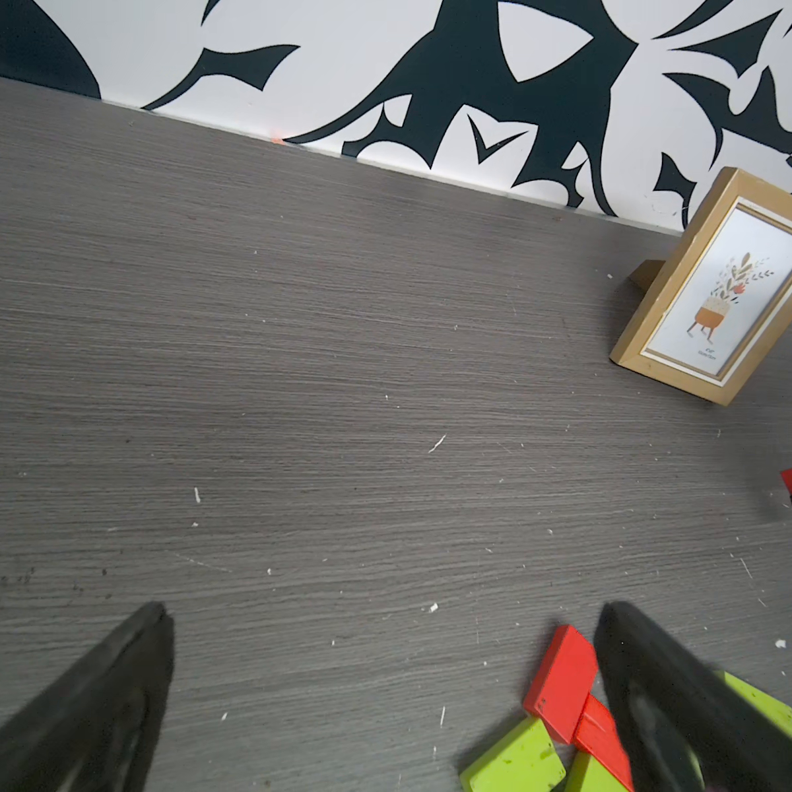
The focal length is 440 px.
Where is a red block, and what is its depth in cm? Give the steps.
Position in the image: (559, 675)
Endpoints: (536, 673), (590, 693)
Span in pixels = sqrt((590 - 536)**2 + (693 - 673)**2) = 58 px
Actual span ~ 3.7 cm
Distance from the camera = focal length * actual span / span in pixels = 440 * 3.7 / 58 = 28.1 cm
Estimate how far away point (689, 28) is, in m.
0.504
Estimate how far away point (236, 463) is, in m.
0.315
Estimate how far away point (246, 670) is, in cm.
25.8
